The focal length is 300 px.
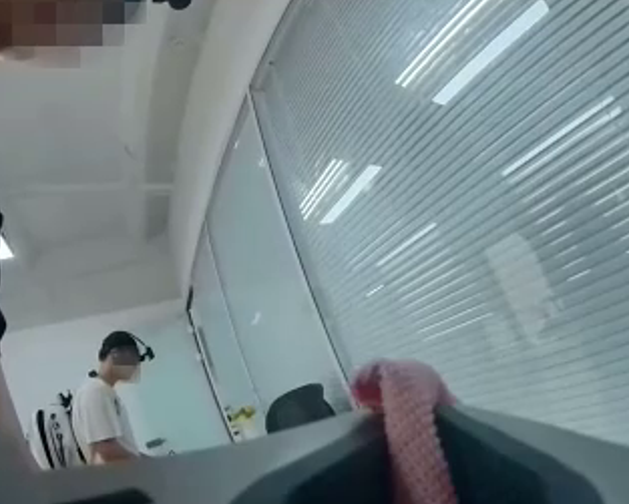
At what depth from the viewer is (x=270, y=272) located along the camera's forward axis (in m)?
1.27

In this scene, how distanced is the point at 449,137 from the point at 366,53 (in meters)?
0.36

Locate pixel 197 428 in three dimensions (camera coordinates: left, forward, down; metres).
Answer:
(1.326, 3.072, 1.815)

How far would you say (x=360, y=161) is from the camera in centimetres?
74.5

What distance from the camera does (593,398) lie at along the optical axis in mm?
321

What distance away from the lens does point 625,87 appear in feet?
0.79

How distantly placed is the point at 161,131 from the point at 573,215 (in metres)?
3.03

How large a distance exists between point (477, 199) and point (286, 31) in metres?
1.01

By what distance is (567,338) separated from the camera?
0.36 m

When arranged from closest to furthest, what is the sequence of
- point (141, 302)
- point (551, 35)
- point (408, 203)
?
point (551, 35)
point (408, 203)
point (141, 302)

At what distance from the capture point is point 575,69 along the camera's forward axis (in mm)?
299

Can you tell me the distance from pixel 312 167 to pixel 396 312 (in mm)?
509

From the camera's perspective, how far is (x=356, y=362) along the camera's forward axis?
0.88 metres

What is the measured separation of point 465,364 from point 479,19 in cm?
69.6

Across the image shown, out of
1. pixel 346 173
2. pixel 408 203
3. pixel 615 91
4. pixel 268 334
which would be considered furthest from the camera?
pixel 268 334

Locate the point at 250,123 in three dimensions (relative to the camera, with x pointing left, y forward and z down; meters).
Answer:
(0.299, 1.327, -0.552)

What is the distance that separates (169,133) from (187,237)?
0.93m

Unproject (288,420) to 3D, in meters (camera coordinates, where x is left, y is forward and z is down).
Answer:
(0.113, 0.979, 0.559)

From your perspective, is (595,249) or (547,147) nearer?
(595,249)

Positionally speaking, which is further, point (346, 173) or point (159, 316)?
point (159, 316)

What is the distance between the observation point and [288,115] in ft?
3.43

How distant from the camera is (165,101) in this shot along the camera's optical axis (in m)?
2.36

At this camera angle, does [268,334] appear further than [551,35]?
Yes
